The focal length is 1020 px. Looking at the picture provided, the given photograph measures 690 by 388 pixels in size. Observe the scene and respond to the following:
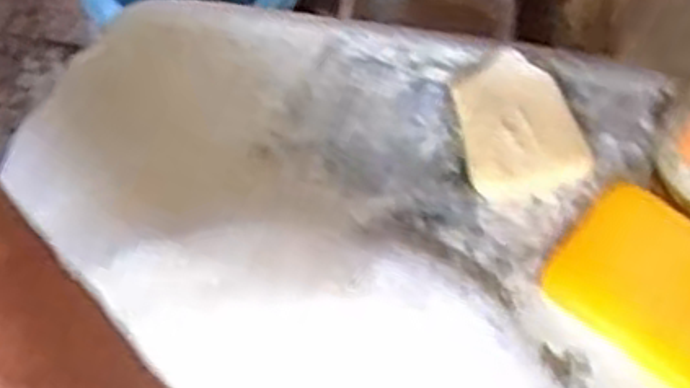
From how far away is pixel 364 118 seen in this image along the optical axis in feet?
1.42

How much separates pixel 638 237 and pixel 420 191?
3.41 inches

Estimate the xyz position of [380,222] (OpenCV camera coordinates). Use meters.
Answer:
(0.014, 0.012, 0.414)

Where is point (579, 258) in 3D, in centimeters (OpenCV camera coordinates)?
(9.1, 2.5, 40.2)

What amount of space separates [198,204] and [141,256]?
1.29 inches

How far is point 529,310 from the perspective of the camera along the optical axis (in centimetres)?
39.7

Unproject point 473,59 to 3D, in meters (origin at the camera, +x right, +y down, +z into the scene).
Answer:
(0.055, -0.058, 0.441)

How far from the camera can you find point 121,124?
16.44 inches

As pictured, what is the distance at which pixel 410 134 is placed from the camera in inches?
16.96

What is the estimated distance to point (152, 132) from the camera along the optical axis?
0.42 metres

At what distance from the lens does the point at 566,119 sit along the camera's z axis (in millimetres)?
430

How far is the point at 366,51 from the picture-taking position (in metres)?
0.44

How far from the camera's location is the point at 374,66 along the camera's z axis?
44.1 cm

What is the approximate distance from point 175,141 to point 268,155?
1.55 inches

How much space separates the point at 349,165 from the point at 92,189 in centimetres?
10.7

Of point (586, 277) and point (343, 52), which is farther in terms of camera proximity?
point (343, 52)

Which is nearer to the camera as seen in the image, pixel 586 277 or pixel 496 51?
pixel 586 277

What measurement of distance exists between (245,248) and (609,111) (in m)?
0.17

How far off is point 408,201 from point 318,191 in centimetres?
3.7

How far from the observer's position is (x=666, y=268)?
39.1 cm
